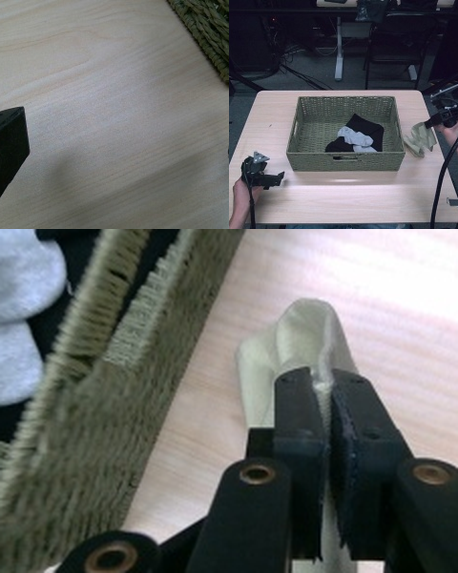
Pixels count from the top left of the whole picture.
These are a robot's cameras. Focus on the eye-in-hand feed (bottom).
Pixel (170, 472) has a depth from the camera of 260 millimeters.
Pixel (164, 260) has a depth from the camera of 265 millimeters.
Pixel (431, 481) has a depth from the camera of 70 millimeters.
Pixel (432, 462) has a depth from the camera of 75 millimeters.
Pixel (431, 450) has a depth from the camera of 232 millimeters.
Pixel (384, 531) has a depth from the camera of 80 millimeters.
